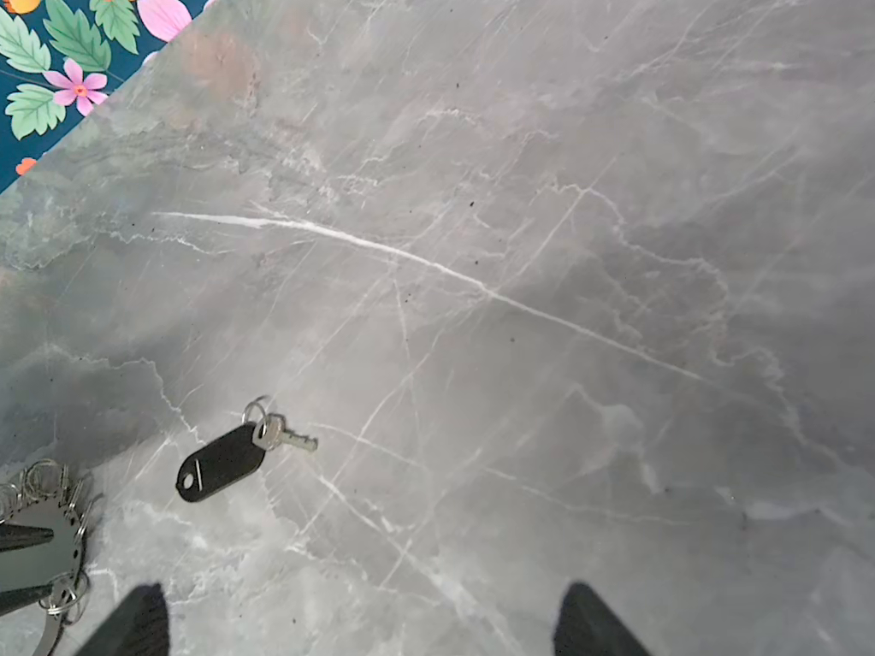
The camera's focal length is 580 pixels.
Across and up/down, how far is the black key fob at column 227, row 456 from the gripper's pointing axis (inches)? 2.2 inches to the left; 3.9 inches down.
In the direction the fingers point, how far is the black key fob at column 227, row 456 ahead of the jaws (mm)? 142 millimeters.
